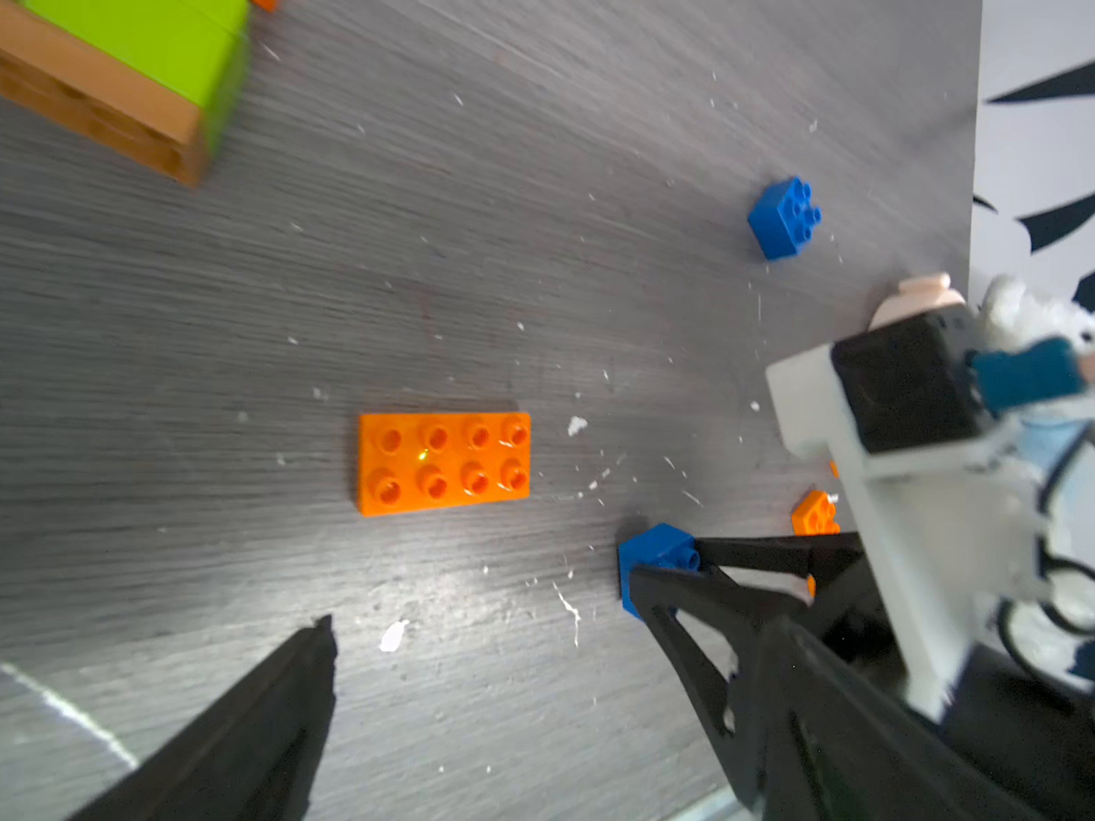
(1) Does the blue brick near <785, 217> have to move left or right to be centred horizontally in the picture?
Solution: Left.
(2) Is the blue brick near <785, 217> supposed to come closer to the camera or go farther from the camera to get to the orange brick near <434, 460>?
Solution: Closer.
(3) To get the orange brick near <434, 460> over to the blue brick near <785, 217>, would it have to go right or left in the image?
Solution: Right.
